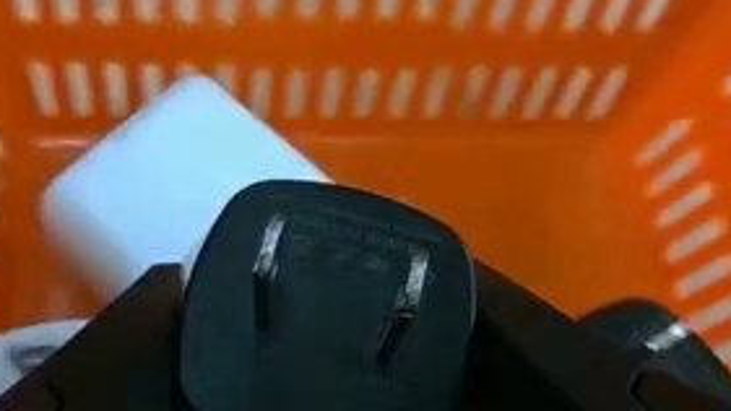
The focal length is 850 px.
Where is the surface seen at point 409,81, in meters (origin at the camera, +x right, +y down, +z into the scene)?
(0.008, -0.024, 0.166)

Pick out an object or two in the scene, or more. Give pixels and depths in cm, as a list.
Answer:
- black plug adapter (326, 323): 8.7 cm
- white adapter (162, 185): 13.1 cm

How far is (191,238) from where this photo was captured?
0.421 ft

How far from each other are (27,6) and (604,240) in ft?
0.389

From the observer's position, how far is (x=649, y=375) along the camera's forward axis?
78 millimetres

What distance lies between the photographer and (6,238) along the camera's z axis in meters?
0.151

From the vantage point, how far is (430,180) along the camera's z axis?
177 millimetres

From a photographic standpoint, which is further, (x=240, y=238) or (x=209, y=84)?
(x=209, y=84)

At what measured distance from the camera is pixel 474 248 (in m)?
0.173

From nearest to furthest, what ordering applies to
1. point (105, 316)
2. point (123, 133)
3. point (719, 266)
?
point (105, 316) → point (123, 133) → point (719, 266)

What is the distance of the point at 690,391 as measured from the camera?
75 mm

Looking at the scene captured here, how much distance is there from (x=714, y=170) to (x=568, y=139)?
0.103 feet

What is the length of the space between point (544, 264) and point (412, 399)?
0.307 ft

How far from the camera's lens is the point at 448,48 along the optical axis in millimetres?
161

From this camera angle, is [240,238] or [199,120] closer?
[240,238]

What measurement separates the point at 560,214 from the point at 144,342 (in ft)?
0.380

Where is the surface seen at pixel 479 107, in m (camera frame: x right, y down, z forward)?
(0.022, -0.020, 0.175)

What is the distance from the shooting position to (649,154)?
17.5cm
